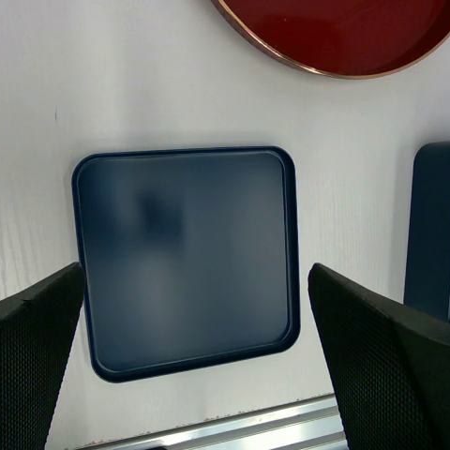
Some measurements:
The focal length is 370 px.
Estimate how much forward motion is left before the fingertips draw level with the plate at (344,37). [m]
0.256 m

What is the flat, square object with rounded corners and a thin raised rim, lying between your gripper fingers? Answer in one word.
Tray

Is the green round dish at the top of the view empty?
The round dish is red, not green.

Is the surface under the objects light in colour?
Yes, it's whitish.

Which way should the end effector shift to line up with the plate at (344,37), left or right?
right

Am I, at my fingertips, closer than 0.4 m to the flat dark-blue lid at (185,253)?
yes

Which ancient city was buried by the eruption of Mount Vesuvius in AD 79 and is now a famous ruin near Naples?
Pompeii

